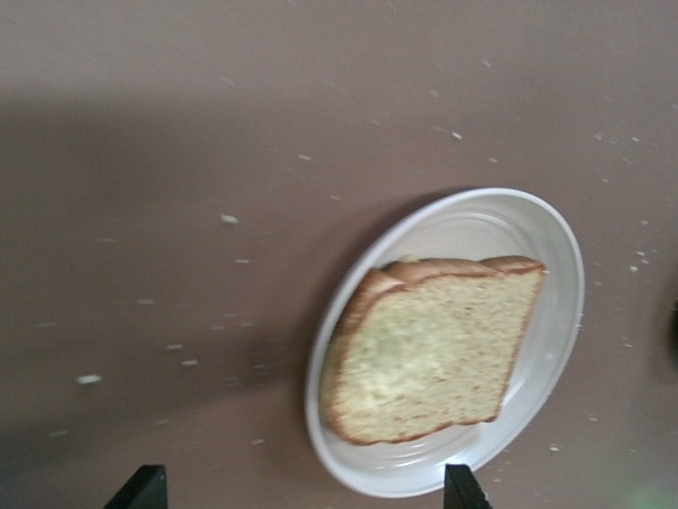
Does the hand's line of travel pass the bread slice at a distance of 0.04m or less? True or false?
Answer:
False.
Give the distance from the end effector fingertips to the plate at column 480, row 224. [meters] No need to be exact.
Answer:
Around 0.17m to the plate at column 480, row 224.
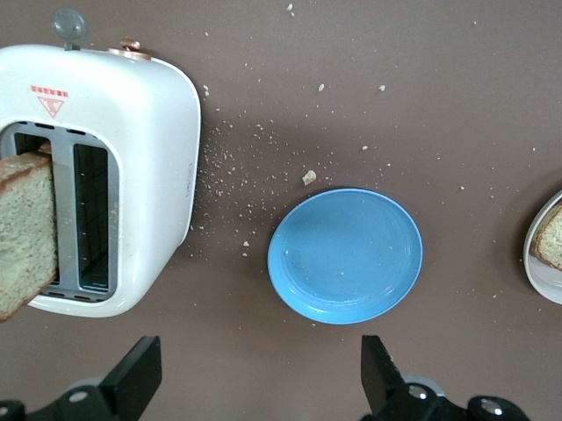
Give the distance from the end effector fingertips to the white toaster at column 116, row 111. [meters] No need to be exact.
Answer:
Around 0.18m to the white toaster.
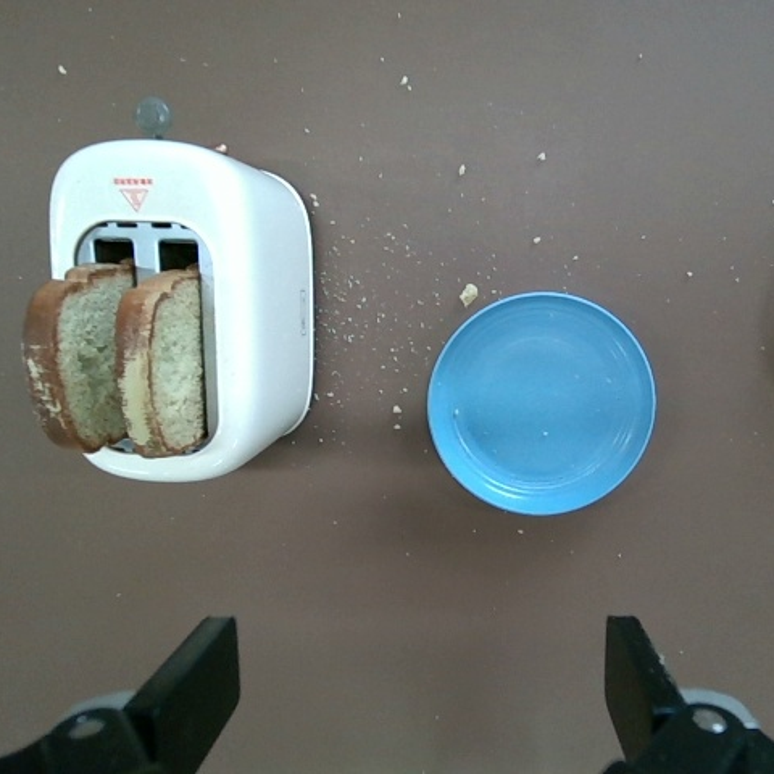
Give the distance from the end effector fingertips to the plate at column 542, row 386. [meters] No need to be exact.
Answer:
Around 0.41m to the plate at column 542, row 386.
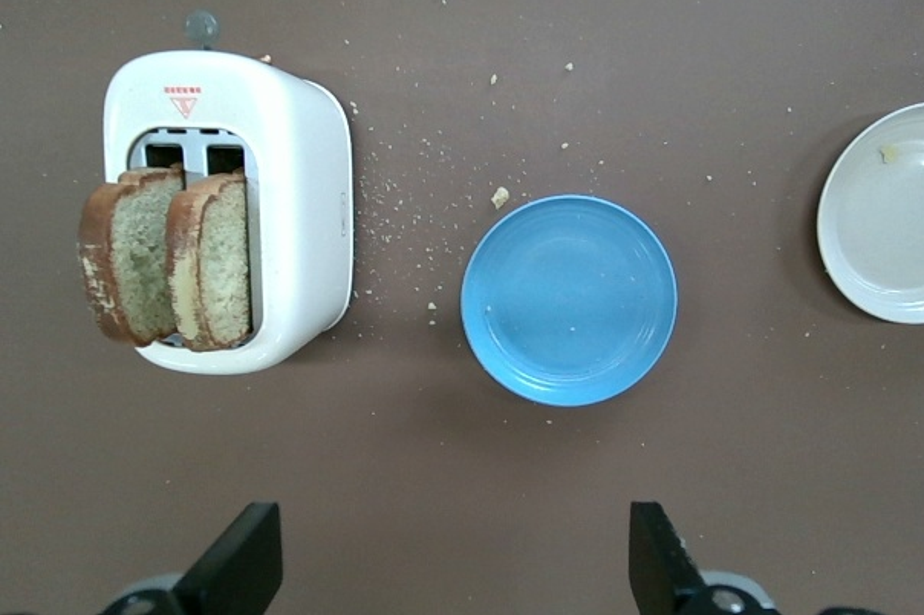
Give the distance from the end effector fingertips to the bread slice at column 124, row 216. [meters] No need to be exact.
Answer:
Around 0.29m to the bread slice at column 124, row 216.
